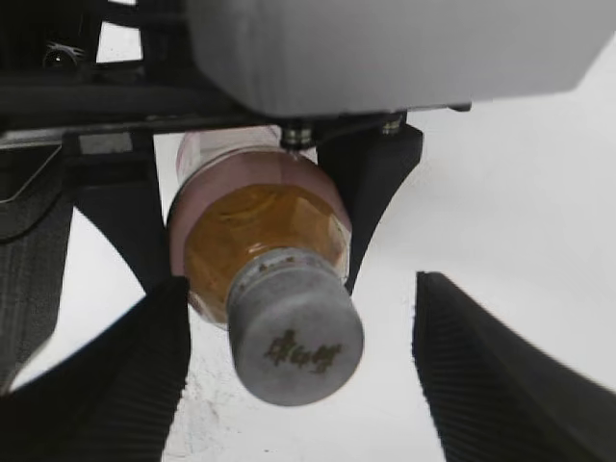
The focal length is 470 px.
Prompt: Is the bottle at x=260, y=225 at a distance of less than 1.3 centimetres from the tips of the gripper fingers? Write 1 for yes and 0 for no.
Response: 0

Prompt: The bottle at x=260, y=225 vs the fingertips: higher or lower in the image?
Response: Higher.

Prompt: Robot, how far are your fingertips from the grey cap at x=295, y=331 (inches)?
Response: About 1.1 inches.

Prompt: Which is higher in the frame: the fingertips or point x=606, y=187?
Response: Point x=606, y=187.

